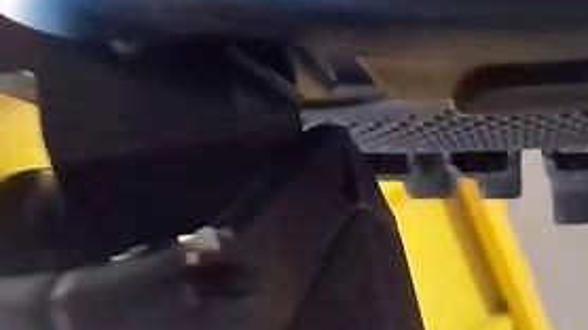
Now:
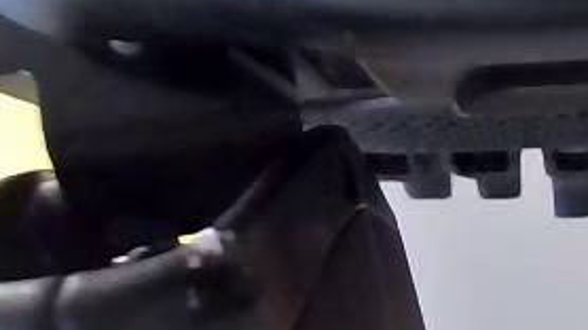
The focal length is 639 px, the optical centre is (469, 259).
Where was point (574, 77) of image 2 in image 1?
on the gripper
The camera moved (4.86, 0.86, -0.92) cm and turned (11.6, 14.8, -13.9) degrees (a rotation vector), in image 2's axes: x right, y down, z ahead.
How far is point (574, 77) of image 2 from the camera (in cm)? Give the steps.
In image 1: it moves with the camera, so can't triangulate
Estimated depth ≈ 6.2 cm
